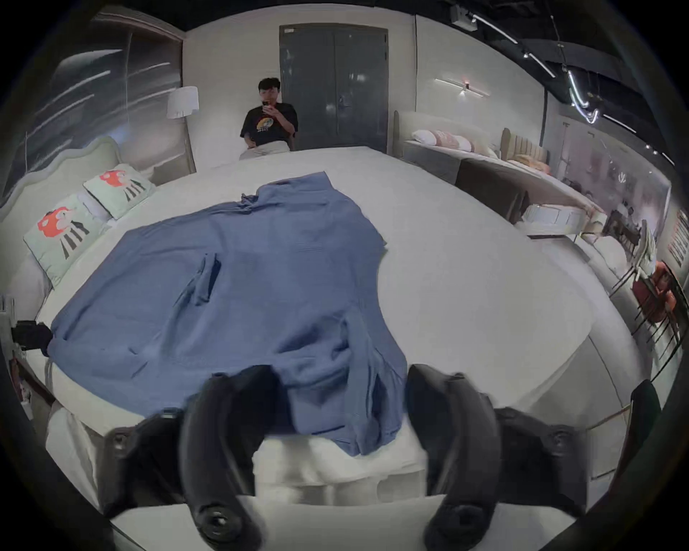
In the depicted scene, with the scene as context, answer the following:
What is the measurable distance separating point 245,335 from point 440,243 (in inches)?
10.92

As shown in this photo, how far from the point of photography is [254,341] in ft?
0.481

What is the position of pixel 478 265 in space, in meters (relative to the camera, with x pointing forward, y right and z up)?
(0.243, 0.184, 0.016)

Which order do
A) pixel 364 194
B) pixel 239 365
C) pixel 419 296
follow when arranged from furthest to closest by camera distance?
pixel 364 194, pixel 419 296, pixel 239 365

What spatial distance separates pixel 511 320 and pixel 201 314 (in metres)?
0.332

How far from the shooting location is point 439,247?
27.2 centimetres

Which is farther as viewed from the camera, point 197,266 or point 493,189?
point 493,189

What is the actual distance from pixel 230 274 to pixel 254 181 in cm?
48.5

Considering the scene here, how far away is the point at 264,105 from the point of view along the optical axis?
119.5 centimetres

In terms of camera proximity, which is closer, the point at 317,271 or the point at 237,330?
the point at 237,330

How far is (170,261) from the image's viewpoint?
0.245 metres

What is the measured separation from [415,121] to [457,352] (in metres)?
3.182

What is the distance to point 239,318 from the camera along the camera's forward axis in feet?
0.539

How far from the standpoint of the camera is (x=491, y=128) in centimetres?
242.2

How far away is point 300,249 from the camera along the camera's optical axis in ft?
0.841

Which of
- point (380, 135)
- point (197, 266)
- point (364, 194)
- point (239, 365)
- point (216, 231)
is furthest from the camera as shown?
point (380, 135)

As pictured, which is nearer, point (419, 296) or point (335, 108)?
point (419, 296)

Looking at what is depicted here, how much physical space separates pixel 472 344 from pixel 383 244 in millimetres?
166

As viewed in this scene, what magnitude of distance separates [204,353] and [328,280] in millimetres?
139

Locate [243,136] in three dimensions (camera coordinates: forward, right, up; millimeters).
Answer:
(1460, -945, 1304)

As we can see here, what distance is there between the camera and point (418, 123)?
7.324 ft

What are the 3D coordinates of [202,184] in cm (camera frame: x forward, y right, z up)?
(68.7, -61.2, 40.0)

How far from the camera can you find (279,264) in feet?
0.769
